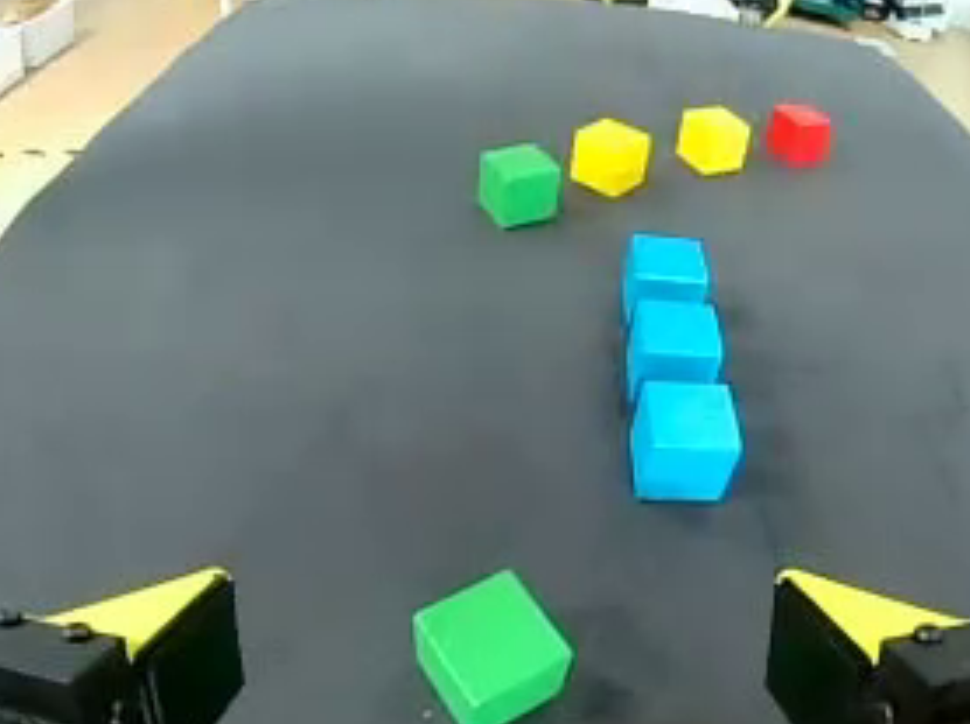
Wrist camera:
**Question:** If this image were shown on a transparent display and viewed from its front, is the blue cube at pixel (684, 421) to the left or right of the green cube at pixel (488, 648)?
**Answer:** right

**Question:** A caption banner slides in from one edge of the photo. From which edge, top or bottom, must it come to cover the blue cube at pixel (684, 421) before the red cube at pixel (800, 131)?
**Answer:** bottom

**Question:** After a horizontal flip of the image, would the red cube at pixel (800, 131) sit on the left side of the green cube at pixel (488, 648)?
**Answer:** yes

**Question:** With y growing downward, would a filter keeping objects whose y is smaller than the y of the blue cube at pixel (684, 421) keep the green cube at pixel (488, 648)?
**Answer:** no

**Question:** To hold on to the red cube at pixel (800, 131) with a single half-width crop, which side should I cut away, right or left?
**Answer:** left

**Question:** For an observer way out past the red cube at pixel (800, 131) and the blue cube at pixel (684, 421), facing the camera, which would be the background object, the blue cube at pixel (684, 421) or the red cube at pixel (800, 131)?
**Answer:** the blue cube

